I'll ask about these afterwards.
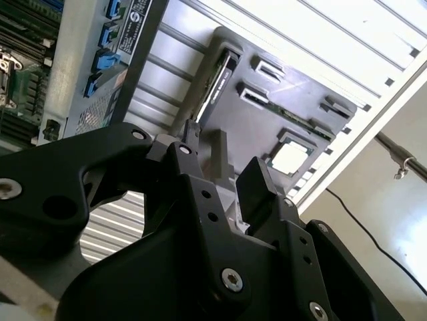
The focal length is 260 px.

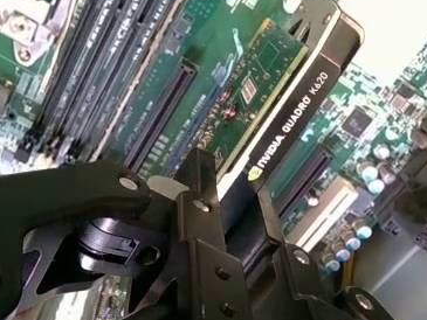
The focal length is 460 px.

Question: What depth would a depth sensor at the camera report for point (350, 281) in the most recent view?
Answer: 259 millimeters

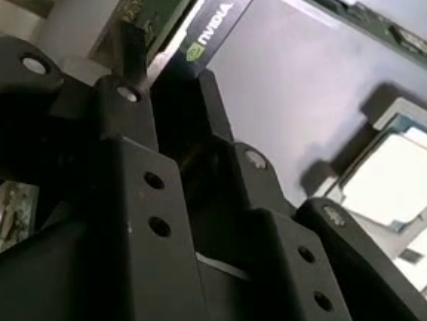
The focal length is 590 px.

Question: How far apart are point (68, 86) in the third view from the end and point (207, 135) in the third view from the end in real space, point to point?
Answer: 221 millimeters

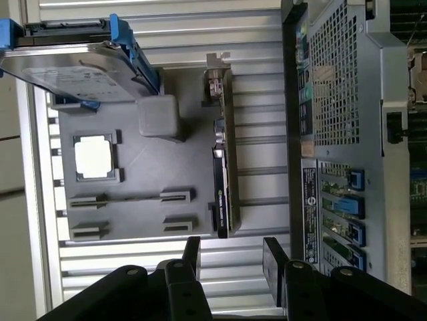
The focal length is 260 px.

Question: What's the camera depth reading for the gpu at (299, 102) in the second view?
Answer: 131 millimeters

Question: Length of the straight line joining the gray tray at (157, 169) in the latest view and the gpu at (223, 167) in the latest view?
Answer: 108 millimeters

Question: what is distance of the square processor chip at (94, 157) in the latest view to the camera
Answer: 311 millimeters

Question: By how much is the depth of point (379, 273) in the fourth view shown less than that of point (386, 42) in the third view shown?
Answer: 46 millimeters

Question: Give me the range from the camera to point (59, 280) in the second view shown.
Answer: 97 millimeters

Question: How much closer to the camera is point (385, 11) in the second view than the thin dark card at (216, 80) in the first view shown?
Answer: 58 millimeters

